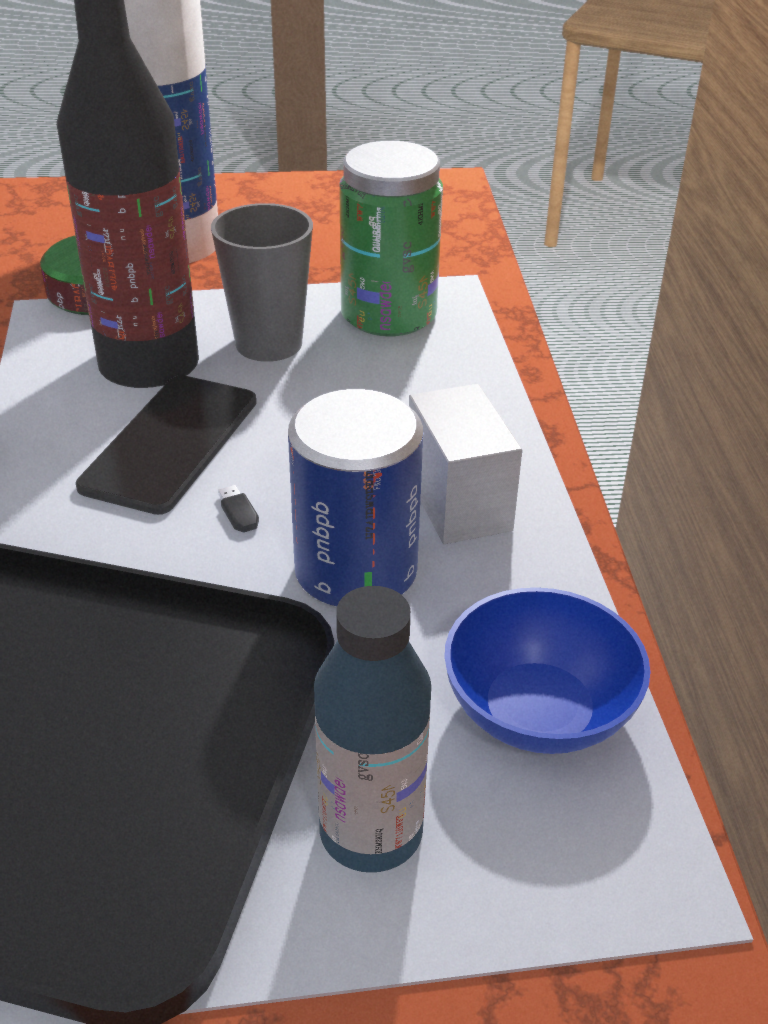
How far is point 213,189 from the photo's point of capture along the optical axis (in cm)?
99.1

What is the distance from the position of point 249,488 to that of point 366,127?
8.081ft

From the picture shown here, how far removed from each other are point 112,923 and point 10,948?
44mm

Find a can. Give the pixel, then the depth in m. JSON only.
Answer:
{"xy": [355, 493], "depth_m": 0.610}

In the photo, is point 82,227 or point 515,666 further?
point 82,227

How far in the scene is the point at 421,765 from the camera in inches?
19.92

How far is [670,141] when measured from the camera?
9.729 ft

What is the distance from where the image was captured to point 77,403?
830 mm

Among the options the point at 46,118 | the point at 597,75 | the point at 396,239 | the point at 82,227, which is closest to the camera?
the point at 82,227

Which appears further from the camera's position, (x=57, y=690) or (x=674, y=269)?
(x=674, y=269)

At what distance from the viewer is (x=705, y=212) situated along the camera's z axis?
3.738 ft

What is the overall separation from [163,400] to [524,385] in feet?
0.873

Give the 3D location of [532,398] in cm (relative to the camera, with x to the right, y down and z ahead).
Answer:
(11.0, -8.4, 84.7)

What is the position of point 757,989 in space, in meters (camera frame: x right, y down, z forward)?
(0.162, 0.207, 0.498)

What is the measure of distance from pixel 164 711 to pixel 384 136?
2595mm

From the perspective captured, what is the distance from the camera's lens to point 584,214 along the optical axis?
262.8 centimetres

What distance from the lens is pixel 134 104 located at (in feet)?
2.384

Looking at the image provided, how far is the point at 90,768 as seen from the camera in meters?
0.577

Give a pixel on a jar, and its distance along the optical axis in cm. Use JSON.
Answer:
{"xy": [390, 237], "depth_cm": 84.6}
